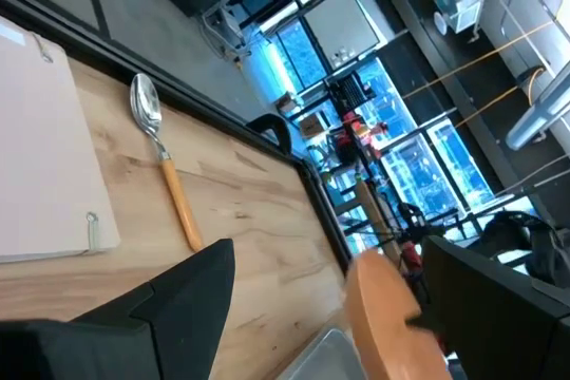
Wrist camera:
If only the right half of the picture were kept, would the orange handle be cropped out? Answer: yes
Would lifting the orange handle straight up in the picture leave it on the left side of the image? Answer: yes
